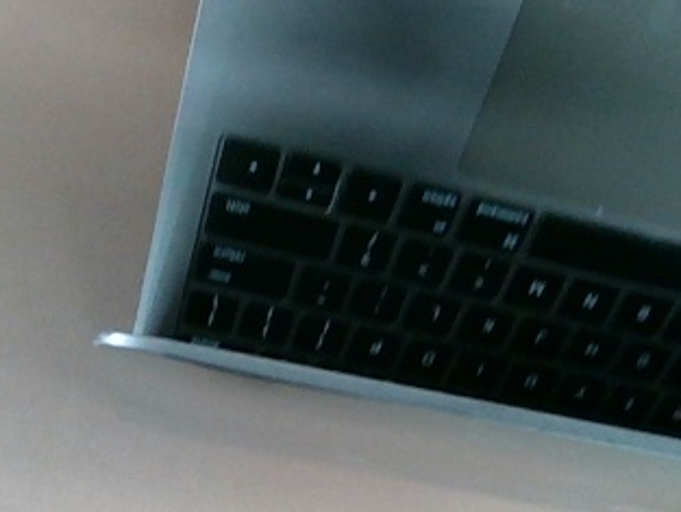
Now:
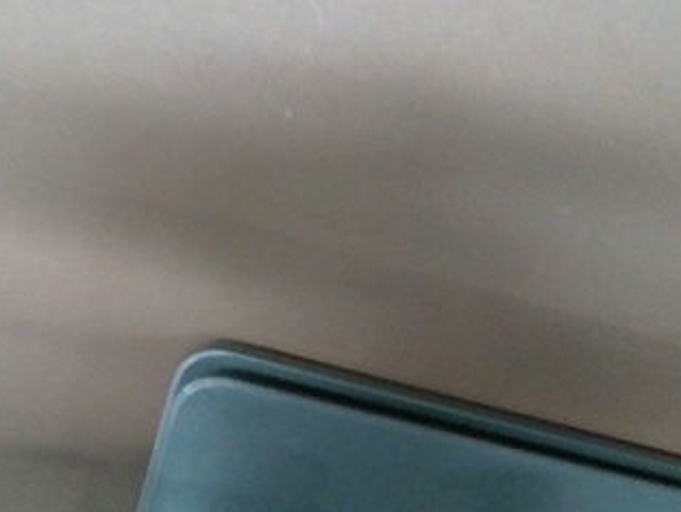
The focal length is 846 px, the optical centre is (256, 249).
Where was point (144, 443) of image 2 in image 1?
out of view
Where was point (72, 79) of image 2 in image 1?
out of view
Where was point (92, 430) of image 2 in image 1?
out of view
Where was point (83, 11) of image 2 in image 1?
out of view
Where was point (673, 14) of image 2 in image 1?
out of view
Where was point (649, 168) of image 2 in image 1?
out of view
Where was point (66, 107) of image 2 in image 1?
out of view
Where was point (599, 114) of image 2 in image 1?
out of view
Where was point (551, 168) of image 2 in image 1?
out of view
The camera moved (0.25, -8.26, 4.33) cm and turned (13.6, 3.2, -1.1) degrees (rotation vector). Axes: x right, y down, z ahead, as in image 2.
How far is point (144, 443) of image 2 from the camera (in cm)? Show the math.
Same point in image 1: out of view, so can't triangulate
Depth ≈ 19.3 cm
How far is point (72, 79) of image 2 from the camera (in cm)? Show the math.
Same point in image 1: out of view, so can't triangulate
Depth ≈ 16.7 cm
